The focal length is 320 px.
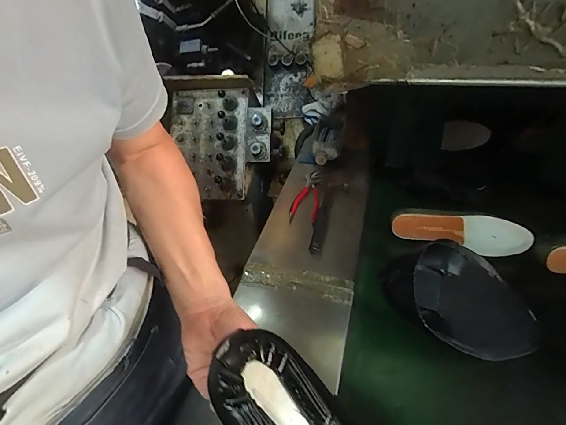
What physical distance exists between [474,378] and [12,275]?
2.027 ft

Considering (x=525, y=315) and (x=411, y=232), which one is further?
(x=411, y=232)

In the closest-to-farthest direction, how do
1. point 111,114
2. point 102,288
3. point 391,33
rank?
point 111,114 → point 102,288 → point 391,33

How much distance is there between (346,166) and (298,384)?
2.397 ft

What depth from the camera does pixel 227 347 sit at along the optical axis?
9.58 inches

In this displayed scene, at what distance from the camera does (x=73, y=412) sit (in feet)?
0.977

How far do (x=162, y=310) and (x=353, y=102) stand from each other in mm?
712

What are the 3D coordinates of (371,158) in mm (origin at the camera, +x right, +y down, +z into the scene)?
(249, -153, 916)

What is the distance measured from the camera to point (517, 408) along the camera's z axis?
0.487 meters

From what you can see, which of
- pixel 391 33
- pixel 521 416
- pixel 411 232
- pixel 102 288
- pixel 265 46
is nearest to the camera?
pixel 102 288

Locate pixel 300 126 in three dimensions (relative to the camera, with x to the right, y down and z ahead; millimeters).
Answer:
(67, -331, 1239)

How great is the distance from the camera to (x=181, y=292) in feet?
1.180

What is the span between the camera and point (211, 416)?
1.507 ft

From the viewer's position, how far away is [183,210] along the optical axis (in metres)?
0.384

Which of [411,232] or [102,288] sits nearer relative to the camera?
[102,288]

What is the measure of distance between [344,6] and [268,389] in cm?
39.9

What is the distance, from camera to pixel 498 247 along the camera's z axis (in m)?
0.660

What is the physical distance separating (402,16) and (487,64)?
11.8cm

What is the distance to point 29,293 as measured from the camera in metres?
0.236

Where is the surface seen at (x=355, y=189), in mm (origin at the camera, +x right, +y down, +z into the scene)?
(190, -61, 853)

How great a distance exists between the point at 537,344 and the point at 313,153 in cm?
64.9

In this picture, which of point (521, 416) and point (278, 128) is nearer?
point (521, 416)

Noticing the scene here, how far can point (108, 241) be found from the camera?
1.045 ft
